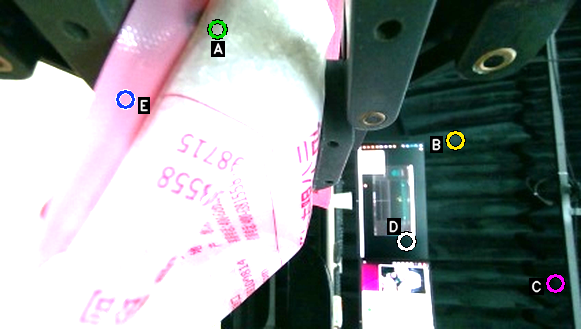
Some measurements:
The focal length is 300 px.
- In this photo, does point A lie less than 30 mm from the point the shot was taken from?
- No.
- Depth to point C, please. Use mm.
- 2039 mm.
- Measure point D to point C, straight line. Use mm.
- 1106 mm.
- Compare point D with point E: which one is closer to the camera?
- Point E.
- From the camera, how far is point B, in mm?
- 2232 mm.
